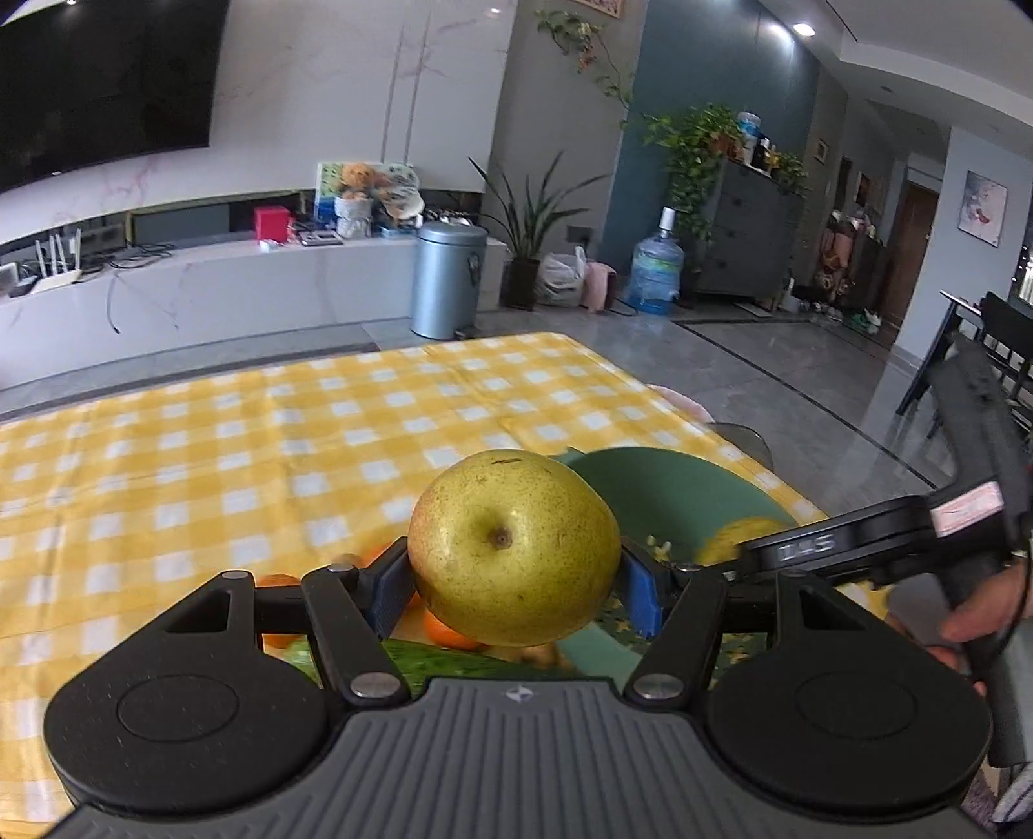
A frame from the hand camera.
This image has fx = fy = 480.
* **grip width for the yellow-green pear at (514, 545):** 5.6 centimetres
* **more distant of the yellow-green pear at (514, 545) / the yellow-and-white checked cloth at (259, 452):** the yellow-and-white checked cloth
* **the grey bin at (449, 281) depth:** 158.6 centimetres
